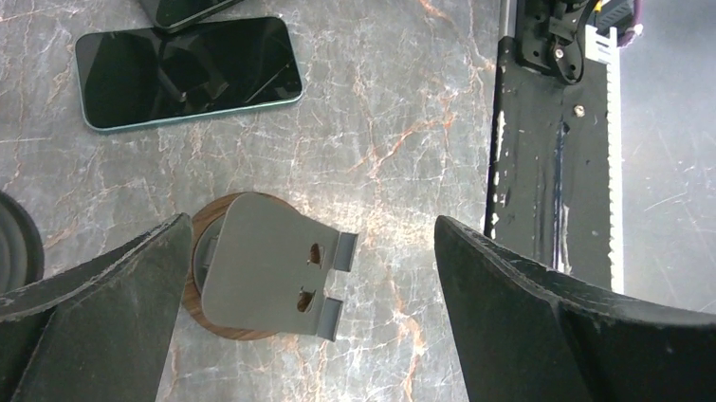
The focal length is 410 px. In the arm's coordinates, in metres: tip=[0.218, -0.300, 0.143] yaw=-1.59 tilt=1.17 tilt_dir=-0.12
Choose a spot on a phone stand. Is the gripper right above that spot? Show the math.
Phone stand: at (267, 252)
Going straight down, the gripper lands at: (283, 250)
Error right in the picture: about -0.009 m
Error up in the picture: about -0.002 m
Picture right, in the arm's axes = (cos(yaw), sin(yaw)) = (cos(-1.59), sin(-1.59)) = (-0.019, -1.000)
Picture up, in the arm's axes = (-sin(yaw), cos(yaw)) = (1.000, -0.019)
Move = error right * picture right + error up * picture up = -0.009 * (-0.019, -1.000) + (-0.002) * (1.000, -0.019) = (-0.002, 0.009) m
Goal = tip + move = (0.218, -0.300) + (-0.002, 0.009) = (0.216, -0.291) m
Distance to move = sqrt((-0.002)^2 + 0.009^2) = 0.009 m
Lined up (within 0.02 m)? 0.009 < 0.02, so yes
